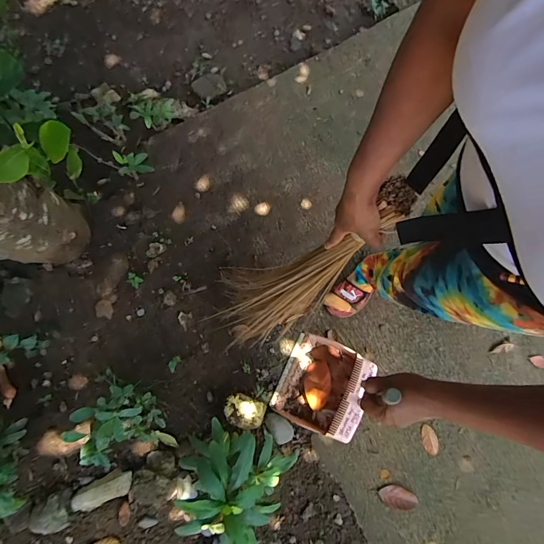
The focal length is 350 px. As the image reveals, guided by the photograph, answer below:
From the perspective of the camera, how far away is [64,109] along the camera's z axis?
162.2cm

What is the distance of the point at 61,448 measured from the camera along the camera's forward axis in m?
1.078

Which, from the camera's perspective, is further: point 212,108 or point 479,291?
point 212,108

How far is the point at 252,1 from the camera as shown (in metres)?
1.733

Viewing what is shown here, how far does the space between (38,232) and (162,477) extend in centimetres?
75.9

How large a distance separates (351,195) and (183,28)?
5.591 ft

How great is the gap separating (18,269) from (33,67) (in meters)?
1.133

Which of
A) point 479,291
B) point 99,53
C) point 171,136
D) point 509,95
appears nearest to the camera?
point 509,95

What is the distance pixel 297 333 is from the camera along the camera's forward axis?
118.0cm

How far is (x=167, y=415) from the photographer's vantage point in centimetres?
107.1

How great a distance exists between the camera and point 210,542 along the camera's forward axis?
1.009 metres

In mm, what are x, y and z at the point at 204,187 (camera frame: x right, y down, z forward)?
(-257, -322, 1350)

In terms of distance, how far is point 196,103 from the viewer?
5.113 feet

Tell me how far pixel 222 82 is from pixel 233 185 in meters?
0.571

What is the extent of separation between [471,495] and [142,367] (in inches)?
42.68

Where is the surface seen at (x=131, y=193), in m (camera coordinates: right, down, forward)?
(-0.537, -0.301, 1.362)

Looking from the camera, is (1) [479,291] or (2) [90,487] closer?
(1) [479,291]

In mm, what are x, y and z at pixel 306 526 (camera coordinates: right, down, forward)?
(103, 756, 1029)

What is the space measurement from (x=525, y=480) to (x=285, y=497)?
738 mm

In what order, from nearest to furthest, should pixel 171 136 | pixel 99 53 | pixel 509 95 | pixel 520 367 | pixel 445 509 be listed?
pixel 509 95
pixel 445 509
pixel 520 367
pixel 171 136
pixel 99 53

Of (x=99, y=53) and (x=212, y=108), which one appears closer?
(x=212, y=108)

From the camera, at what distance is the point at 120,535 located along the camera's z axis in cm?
102.7

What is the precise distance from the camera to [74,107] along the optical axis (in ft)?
4.875
